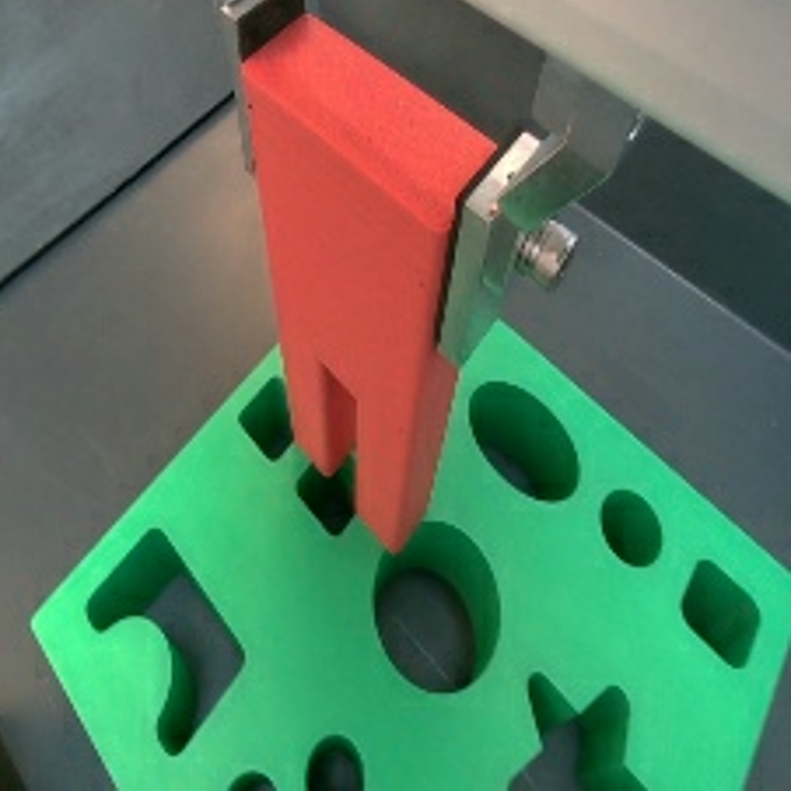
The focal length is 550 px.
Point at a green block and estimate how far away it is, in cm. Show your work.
Pixel: (593, 582)
Edge pixels: (85, 558), (768, 558)
Size in pixels = 768 - 85 = 683 px
Actual size ≈ 28.9 cm
Distance from the camera = focal length * actual size / size in pixels = 550 * 28.9 / 683 = 23.3 cm
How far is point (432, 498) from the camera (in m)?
0.24
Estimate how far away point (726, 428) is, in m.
0.31
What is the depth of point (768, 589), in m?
0.22
